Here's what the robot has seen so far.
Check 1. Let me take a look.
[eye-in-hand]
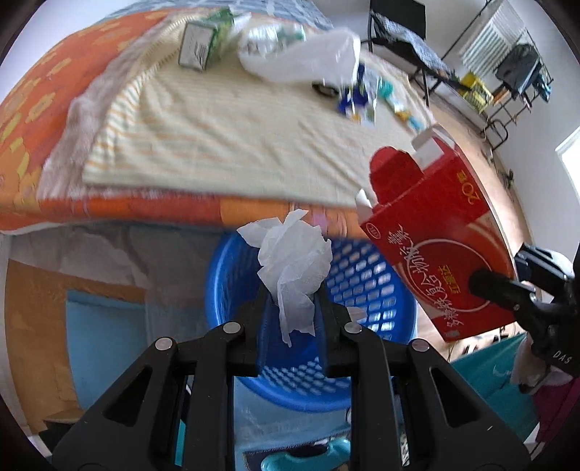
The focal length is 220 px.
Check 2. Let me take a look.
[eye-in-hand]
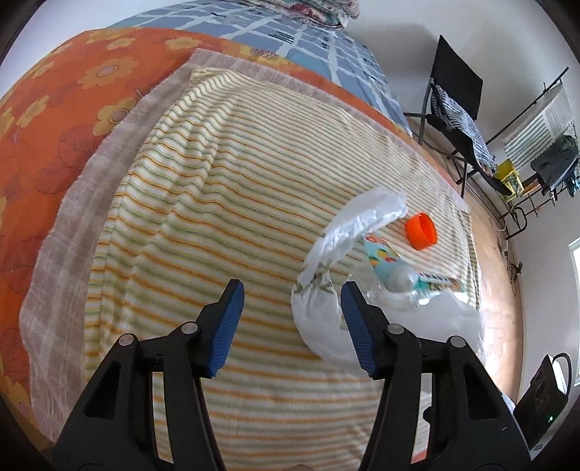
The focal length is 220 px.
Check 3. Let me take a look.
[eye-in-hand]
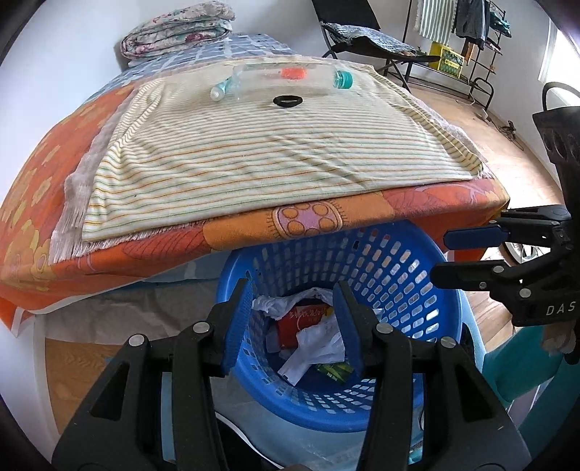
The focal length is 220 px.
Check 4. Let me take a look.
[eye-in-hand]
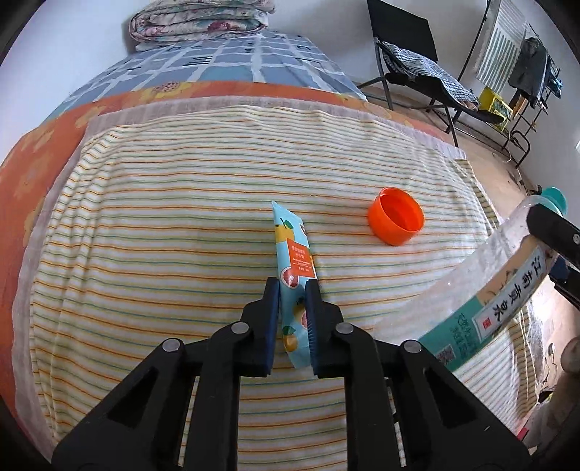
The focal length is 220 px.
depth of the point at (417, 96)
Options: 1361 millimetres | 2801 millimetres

1361 millimetres

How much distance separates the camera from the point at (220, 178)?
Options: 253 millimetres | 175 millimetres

175 millimetres

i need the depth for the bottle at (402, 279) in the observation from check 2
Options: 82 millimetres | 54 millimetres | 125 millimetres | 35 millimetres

125 millimetres

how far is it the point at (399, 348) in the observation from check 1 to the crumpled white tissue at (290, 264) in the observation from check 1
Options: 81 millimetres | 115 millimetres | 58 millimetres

58 millimetres

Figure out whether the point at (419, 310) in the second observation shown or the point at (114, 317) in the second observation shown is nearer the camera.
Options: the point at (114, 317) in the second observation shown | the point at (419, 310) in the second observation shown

the point at (114, 317) in the second observation shown

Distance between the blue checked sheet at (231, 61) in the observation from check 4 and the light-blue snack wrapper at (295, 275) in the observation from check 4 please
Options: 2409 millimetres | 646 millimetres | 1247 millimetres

646 millimetres

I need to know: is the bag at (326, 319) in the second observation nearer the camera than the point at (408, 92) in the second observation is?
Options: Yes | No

Yes

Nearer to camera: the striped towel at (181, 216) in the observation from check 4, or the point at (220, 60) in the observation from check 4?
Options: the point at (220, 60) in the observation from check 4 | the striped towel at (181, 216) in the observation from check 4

the striped towel at (181, 216) in the observation from check 4

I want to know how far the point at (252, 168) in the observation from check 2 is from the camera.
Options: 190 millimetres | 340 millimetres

190 millimetres

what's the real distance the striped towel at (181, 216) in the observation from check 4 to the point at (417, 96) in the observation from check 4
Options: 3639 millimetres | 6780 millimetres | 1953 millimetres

1953 millimetres

